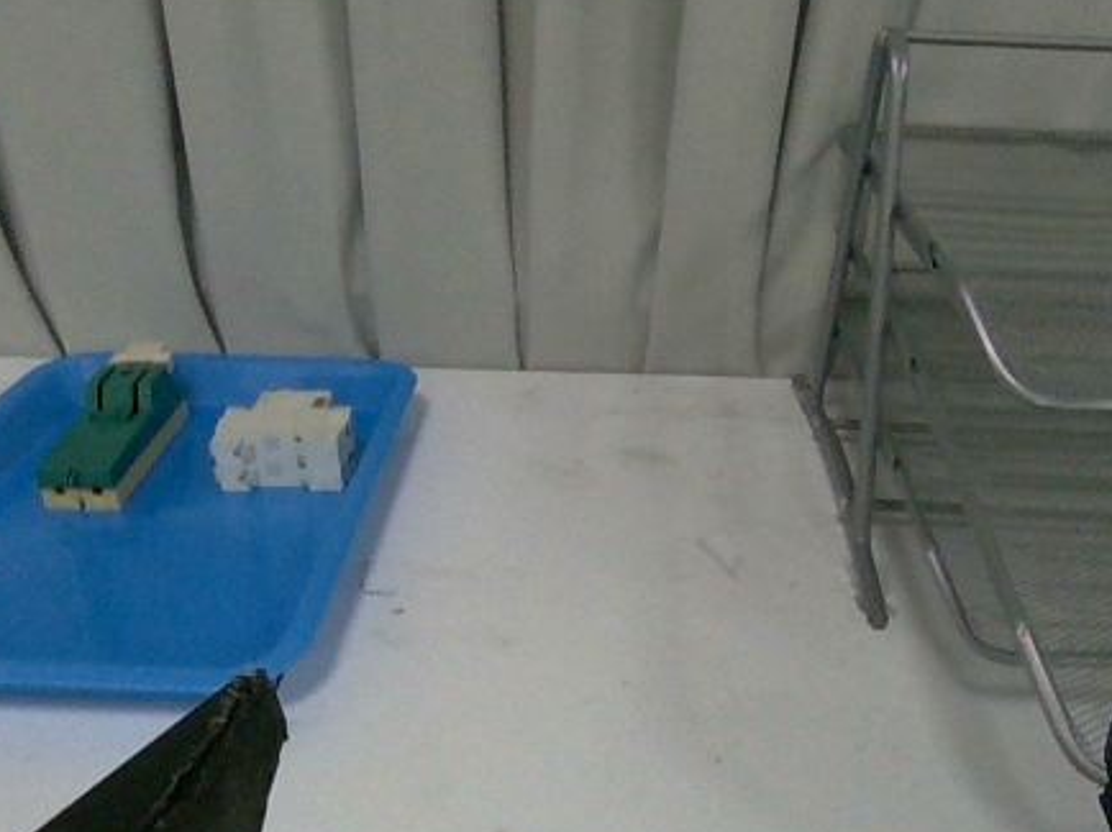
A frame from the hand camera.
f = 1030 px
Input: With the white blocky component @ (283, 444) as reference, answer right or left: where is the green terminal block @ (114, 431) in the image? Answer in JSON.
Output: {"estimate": "left"}
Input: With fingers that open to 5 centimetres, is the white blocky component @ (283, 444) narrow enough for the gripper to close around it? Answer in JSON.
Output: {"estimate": false}
